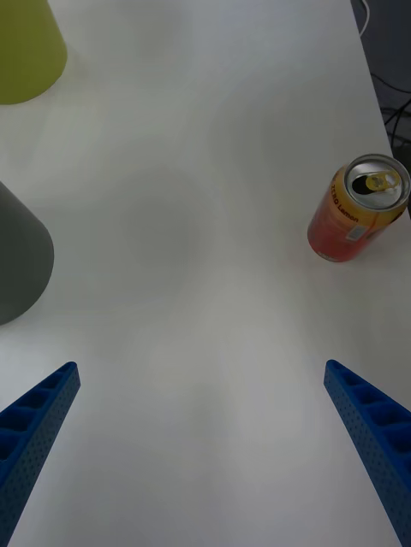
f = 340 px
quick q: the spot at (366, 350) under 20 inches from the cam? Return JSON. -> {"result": true}
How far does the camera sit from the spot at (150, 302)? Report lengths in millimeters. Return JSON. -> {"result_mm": 393}
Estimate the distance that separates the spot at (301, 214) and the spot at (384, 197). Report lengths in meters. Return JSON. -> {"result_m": 0.135}
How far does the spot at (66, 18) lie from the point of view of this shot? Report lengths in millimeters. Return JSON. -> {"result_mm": 536}
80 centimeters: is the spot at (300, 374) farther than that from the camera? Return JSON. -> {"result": false}
